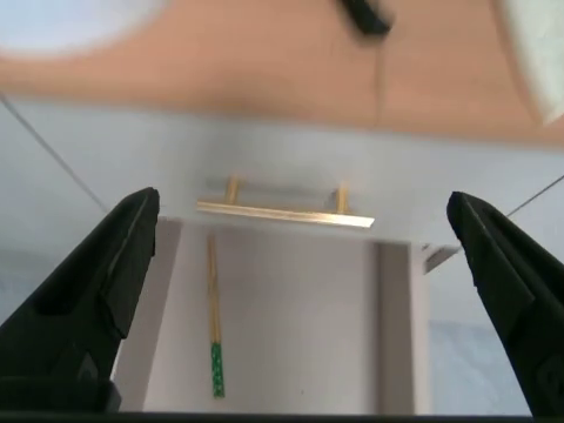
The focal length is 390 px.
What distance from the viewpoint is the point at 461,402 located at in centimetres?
90.0

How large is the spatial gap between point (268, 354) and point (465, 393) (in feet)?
1.98

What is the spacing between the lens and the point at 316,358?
57.7 cm

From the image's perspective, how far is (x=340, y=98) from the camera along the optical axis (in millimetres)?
249

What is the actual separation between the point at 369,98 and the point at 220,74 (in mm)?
98

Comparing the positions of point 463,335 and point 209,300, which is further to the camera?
point 463,335

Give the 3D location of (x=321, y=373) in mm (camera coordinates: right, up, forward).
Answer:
(58, -239, 568)

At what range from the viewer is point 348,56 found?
26.6 cm

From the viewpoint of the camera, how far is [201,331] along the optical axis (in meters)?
0.57

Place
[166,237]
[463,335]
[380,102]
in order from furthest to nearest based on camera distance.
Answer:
1. [463,335]
2. [166,237]
3. [380,102]

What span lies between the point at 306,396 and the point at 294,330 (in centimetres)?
9.4

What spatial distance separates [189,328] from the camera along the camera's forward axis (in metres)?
0.57

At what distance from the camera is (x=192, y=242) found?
0.62m

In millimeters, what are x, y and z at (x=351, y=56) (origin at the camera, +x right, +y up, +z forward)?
(48, 107, 266)

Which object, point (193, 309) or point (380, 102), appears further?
point (193, 309)

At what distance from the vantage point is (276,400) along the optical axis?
1.777 ft

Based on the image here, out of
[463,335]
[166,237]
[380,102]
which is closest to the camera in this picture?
[380,102]

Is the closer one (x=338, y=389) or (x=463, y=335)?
(x=338, y=389)

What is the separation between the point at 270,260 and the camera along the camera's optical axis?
25.21 inches

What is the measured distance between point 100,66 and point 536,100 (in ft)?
0.95

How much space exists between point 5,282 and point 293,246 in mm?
820

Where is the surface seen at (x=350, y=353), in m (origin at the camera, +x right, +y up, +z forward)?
(0.104, -0.216, 0.586)

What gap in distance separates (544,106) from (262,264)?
45.9cm
